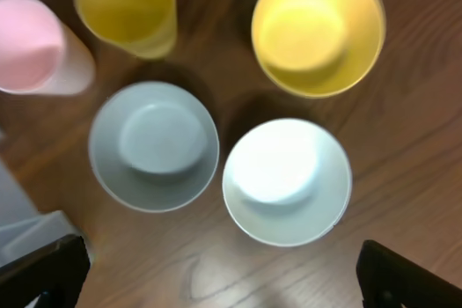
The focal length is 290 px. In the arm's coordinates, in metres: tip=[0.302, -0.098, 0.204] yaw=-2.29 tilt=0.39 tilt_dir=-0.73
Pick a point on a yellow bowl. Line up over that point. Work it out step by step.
Yellow bowl: pixel (318, 44)
Spot straight below the gripper: (218, 182)
Gap right in the picture ≈ 0.103 m
Gap up in the picture ≈ 0.146 m
Picture right, in the arm's axes = (cos(yaw), sin(yaw)) = (cos(-2.29), sin(-2.29)) = (-0.659, -0.752)
Picture up, in the arm's axes = (-sin(yaw), cos(yaw)) = (0.752, -0.659)
Move = gap right × picture right + gap up × picture up = 0.103 × (-0.659, -0.752) + 0.146 × (0.752, -0.659) = (0.042, -0.174) m
Target = tip + move = (0.302, -0.098) + (0.042, -0.174) = (0.344, -0.272) m
Distance to move = √(0.042² + (-0.174)²) = 0.179 m
Lined up before moving (within 0.02 m)? 0.179 ≥ 0.02, so no
